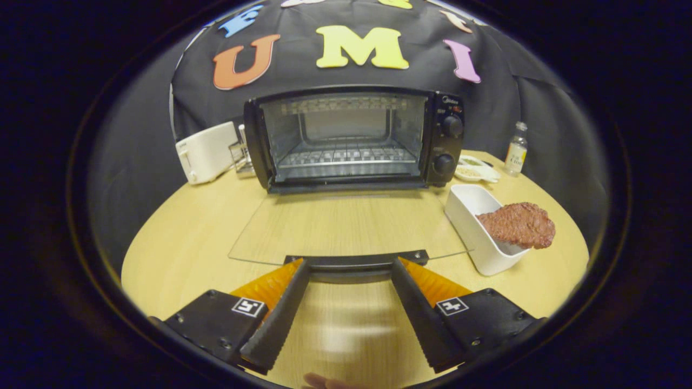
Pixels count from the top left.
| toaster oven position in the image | (354, 138) |
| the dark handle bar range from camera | 15.1 cm |
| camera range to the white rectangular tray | 16.9 cm |
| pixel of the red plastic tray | not in the image |
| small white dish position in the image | (476, 168) |
